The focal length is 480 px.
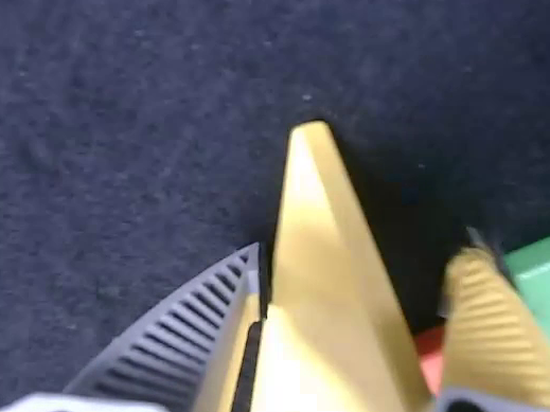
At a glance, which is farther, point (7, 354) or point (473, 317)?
point (7, 354)

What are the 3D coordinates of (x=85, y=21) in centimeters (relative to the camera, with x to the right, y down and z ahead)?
(-3.0, -2.9, 7.5)

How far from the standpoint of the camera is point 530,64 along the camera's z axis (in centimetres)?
7.9

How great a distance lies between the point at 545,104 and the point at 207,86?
59 mm

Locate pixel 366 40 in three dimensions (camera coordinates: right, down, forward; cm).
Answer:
(1.4, -2.6, 7.4)

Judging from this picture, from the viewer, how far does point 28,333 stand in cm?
11.8

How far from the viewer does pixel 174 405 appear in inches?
3.19

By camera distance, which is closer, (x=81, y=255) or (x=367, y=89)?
(x=367, y=89)

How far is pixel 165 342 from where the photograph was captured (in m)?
0.092

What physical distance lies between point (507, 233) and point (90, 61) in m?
0.087

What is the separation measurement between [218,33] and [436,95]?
0.038 metres

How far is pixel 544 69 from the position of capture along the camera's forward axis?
0.261 feet

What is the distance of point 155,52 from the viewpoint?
0.253ft

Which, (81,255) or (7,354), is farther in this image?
(7,354)

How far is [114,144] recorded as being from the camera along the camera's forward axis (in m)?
0.087

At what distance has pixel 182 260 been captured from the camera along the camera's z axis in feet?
0.338

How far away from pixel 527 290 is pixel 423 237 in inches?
0.96
